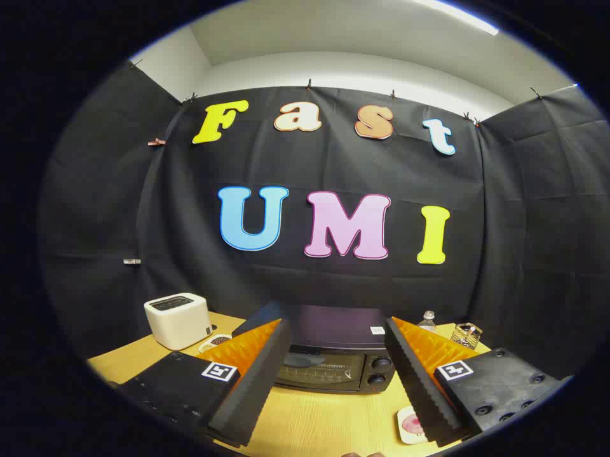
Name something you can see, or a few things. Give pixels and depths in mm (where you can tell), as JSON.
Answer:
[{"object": "white pop-up toaster", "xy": [178, 318], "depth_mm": 454}, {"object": "wire holder", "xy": [466, 334]}, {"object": "small bottle", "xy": [427, 320], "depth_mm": 442}, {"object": "black toaster oven", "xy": [331, 369], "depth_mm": 299}, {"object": "wooden table", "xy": [318, 419]}]

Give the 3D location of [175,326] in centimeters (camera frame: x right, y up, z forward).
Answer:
(-38.3, -30.2, 43.7)

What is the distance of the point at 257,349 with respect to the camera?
3.68 inches

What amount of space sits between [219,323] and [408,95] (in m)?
1.662

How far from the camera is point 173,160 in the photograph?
89.7 cm

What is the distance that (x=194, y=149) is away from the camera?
0.902 meters

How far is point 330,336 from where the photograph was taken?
1.129ft

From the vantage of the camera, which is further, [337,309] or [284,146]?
[284,146]

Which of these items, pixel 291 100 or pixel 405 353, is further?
pixel 291 100

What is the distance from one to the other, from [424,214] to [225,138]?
105.4 centimetres

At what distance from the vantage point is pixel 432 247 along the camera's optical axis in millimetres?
818

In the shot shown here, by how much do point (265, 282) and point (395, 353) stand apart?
31.28 inches

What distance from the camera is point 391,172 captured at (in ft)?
2.827

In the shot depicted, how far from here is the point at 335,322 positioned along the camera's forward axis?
0.414 metres

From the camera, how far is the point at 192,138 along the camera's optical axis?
90.5 centimetres

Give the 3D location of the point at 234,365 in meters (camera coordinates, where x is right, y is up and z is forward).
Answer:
(-0.037, -0.073, 0.074)

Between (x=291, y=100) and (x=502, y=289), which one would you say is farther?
(x=291, y=100)

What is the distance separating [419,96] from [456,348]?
1436 mm
